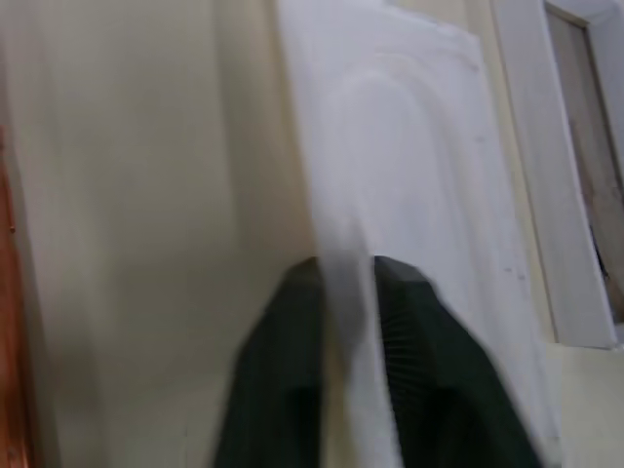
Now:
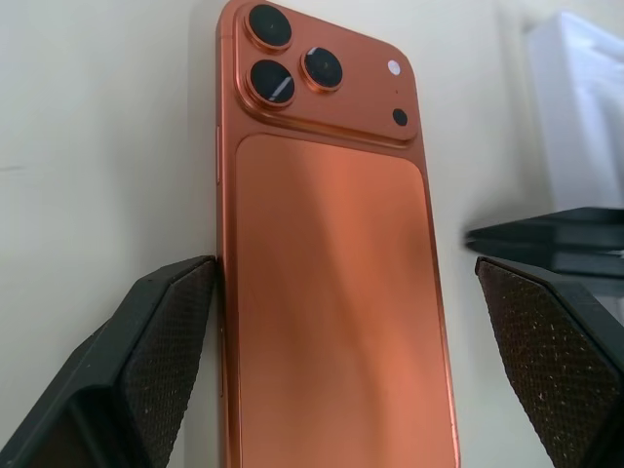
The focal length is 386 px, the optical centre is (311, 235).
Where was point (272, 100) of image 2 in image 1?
out of view
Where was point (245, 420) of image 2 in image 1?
out of view
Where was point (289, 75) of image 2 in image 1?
out of view
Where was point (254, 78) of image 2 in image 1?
out of view
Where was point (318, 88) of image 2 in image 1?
out of view
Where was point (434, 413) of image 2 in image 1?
out of view
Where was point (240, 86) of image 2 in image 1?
out of view
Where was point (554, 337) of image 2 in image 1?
on the gripper
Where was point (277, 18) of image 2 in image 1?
out of view
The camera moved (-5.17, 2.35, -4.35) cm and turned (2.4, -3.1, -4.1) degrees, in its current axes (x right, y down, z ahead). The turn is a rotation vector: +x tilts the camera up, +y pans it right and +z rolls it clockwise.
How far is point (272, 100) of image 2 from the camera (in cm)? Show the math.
Match in image 1: out of view, so can't triangulate
Depth by eye ≈ 10.1 cm
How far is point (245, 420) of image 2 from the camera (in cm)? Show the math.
Match in image 1: out of view, so can't triangulate
Depth by eye ≈ 8.7 cm
